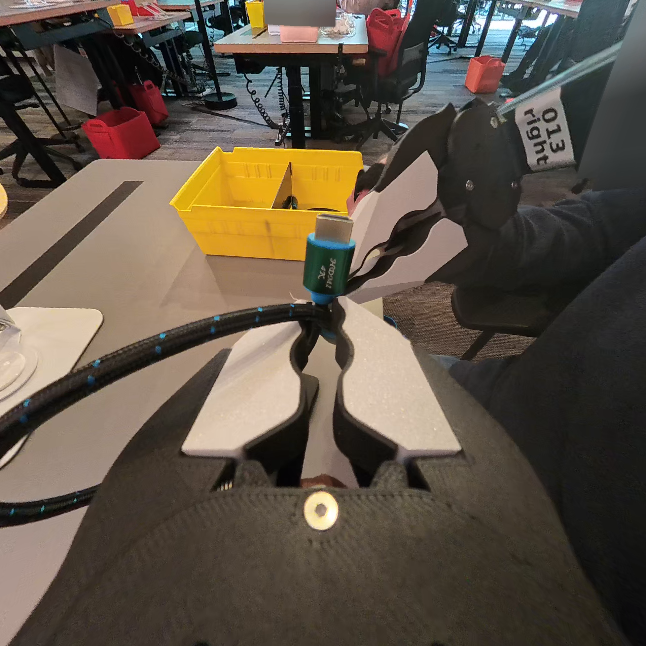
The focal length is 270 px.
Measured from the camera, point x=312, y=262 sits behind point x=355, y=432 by 39 mm.
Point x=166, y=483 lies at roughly 57 mm from the camera.
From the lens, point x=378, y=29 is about 1785 mm away.
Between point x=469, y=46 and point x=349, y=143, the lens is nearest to point x=349, y=143.
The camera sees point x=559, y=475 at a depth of 209 mm.
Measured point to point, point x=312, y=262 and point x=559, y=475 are 256 mm apart.
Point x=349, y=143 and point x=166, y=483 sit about 2934 mm from each other.
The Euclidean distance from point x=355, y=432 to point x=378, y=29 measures 2631 mm.
